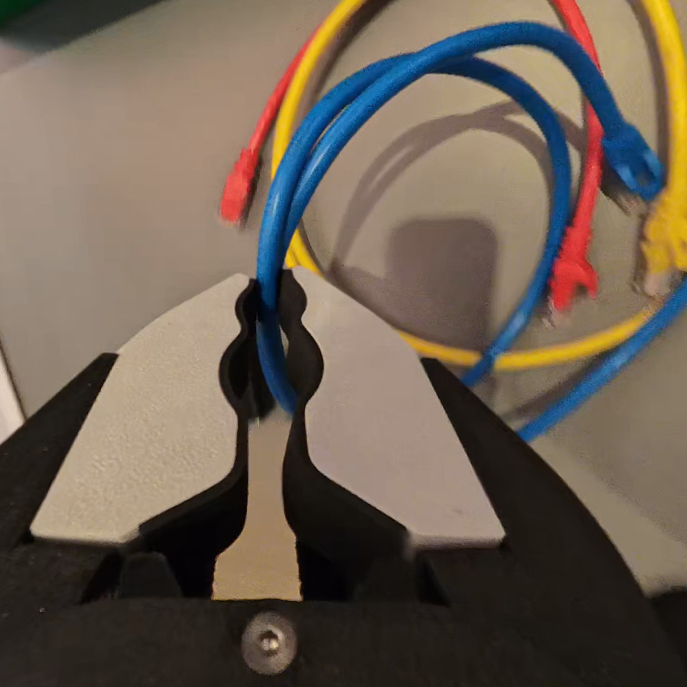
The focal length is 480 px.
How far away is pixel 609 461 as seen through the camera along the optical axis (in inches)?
9.39

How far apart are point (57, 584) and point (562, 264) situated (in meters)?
0.198

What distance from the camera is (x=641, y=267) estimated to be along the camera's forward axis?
208 millimetres

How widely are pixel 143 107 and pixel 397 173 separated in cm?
14.2

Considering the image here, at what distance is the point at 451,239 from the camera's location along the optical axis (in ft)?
0.729

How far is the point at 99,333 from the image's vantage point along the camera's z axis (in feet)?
0.967

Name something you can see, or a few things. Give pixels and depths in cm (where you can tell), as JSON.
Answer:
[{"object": "blue ethernet cord", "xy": [433, 61]}, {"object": "yellow cord", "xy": [666, 36]}, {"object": "desk", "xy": [77, 171], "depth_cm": 25.9}, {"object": "red cord", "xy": [568, 12]}]

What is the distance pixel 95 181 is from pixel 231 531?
257mm

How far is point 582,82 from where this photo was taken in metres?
0.154

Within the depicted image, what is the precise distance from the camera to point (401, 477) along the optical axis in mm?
75

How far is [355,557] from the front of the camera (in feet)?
0.239

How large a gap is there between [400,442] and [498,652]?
0.102 ft

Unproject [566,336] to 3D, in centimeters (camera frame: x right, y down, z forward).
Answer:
(9.4, -0.5, 22.4)

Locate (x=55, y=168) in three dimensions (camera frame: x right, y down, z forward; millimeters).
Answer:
(-178, -108, 262)

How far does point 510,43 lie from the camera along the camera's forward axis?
0.412ft
